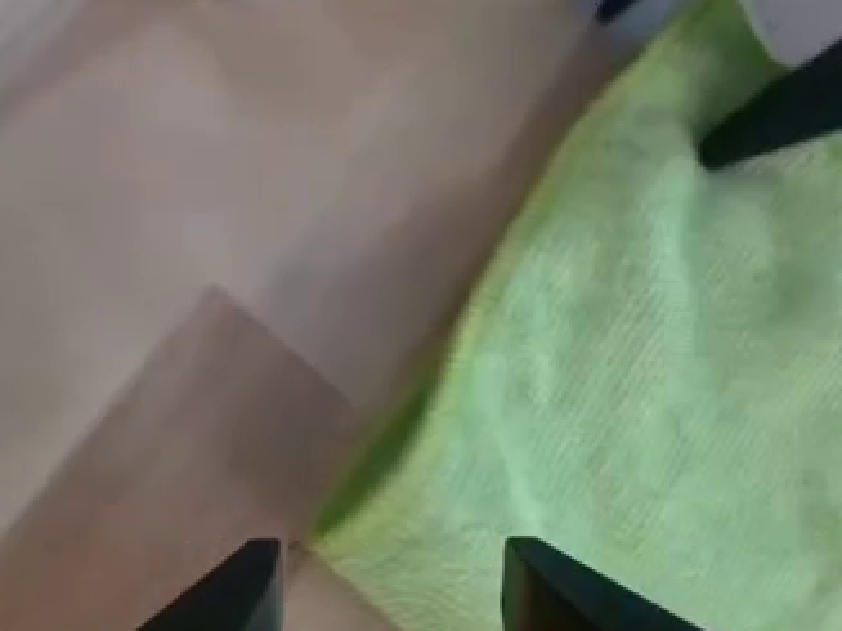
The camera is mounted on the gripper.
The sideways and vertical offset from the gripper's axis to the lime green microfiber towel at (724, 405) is 3 inches right and 0 inches up.
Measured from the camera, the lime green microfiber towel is 7 inches away.
